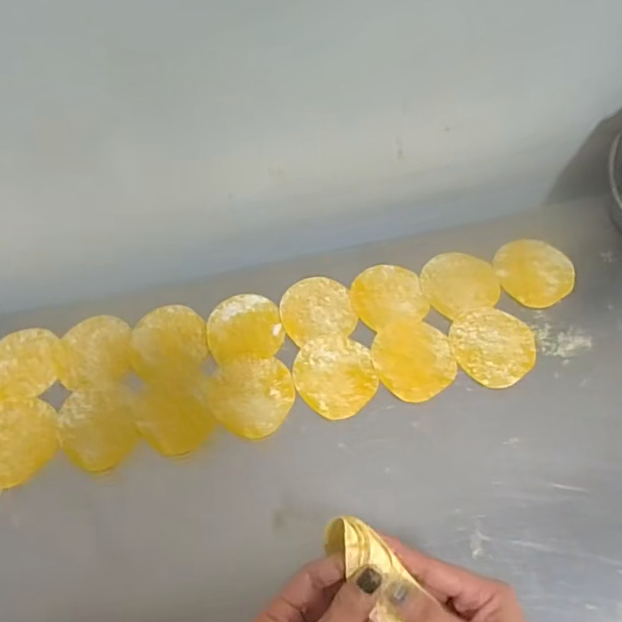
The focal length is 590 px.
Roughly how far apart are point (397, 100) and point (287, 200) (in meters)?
0.150

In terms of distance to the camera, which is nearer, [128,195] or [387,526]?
[387,526]

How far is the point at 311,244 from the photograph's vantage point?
640mm

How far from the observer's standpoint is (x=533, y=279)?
0.606m

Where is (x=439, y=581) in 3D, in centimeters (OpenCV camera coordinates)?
(7.5, 15.8, 34.1)

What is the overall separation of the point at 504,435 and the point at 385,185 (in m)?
0.279

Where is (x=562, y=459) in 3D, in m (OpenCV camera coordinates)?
(0.221, 0.131, 0.513)

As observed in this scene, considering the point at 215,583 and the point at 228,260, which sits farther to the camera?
the point at 228,260

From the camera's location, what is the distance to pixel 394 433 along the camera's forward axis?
53.5 cm

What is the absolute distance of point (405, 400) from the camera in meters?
0.550

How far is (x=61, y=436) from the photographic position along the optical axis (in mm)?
546

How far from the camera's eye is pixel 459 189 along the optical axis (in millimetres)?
621

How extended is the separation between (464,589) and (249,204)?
0.421 meters

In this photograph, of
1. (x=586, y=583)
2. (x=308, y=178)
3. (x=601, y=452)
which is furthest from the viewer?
(x=308, y=178)

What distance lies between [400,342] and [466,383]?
75 millimetres

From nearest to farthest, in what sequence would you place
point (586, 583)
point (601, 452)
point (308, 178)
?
point (586, 583)
point (601, 452)
point (308, 178)

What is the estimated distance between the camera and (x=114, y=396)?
0.566 m

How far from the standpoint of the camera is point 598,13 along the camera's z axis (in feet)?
2.267

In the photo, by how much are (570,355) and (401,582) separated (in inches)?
12.76

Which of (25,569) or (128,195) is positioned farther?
(128,195)

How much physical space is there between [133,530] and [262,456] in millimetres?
125

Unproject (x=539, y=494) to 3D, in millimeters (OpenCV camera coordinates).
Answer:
(196, 157, 500)

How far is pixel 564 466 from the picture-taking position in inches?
20.08
